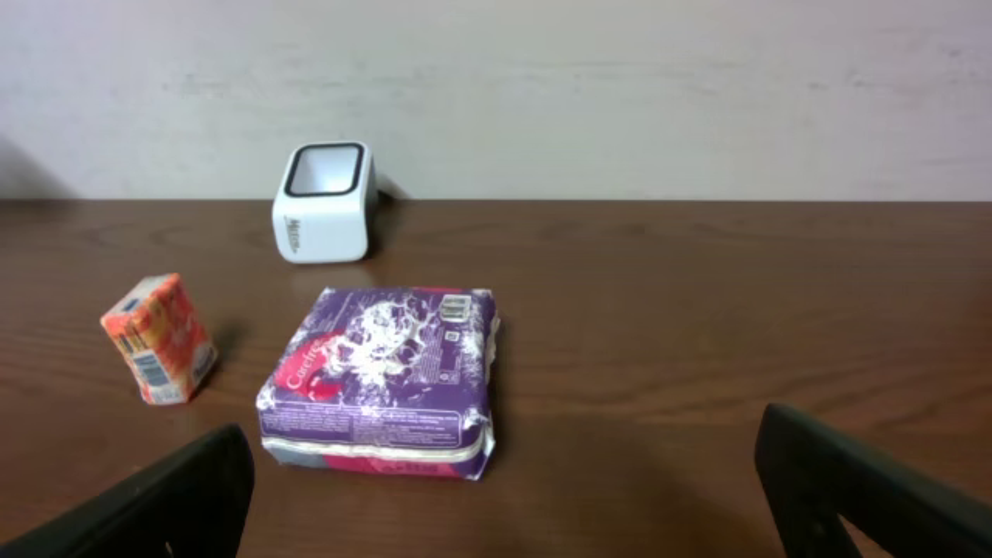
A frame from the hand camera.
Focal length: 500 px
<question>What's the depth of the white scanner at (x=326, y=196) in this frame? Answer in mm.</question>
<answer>465 millimeters.</answer>
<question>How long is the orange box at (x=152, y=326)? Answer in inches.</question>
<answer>3.2 inches.</answer>
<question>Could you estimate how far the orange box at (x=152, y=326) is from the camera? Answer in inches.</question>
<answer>12.0 inches.</answer>
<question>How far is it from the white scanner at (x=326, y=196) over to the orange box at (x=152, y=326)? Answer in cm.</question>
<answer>19.8 centimeters.</answer>
